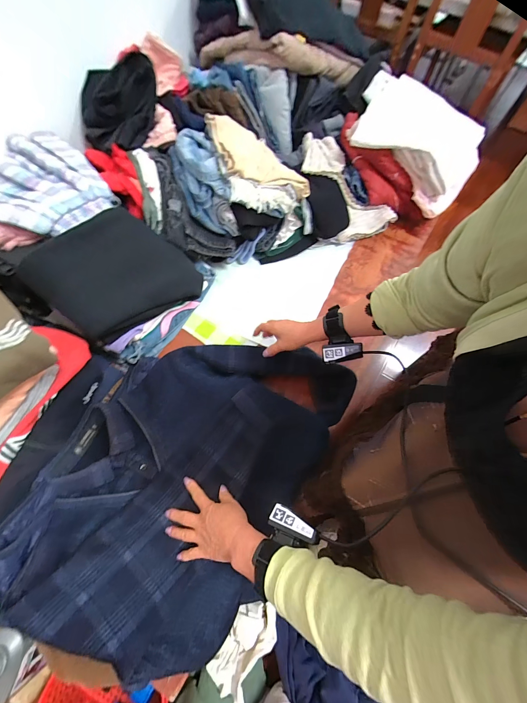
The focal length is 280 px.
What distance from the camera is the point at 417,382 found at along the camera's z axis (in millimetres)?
604

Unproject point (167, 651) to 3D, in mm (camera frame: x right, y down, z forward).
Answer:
(-145, 455, 395)

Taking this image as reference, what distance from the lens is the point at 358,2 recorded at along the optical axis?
1.276 metres

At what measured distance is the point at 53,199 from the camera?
53.0cm

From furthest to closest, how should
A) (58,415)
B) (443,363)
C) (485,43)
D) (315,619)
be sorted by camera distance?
(485,43) > (443,363) > (58,415) > (315,619)

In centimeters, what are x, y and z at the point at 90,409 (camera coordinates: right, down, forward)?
(-32.8, 11.3, 52.3)

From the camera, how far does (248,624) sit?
594 mm

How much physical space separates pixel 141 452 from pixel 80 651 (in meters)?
0.266

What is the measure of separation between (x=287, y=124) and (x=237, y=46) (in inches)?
8.39

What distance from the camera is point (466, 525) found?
1.131 ft

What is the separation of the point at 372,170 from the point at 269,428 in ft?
2.384

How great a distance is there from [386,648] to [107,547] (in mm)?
396

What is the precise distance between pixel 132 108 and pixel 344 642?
100.7 centimetres

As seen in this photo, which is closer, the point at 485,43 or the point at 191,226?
the point at 191,226

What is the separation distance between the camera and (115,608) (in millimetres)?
380

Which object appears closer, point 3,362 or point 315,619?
point 315,619

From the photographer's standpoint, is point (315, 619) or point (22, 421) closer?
point (315, 619)

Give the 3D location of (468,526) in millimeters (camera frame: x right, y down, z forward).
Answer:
(263, 226, 344)

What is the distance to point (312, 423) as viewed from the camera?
58.2 cm

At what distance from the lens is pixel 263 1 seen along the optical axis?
68.6 cm

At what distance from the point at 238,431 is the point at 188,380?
142mm

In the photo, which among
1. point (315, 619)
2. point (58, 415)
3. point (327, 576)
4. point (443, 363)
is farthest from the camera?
point (443, 363)

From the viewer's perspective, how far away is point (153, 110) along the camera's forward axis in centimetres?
71.8
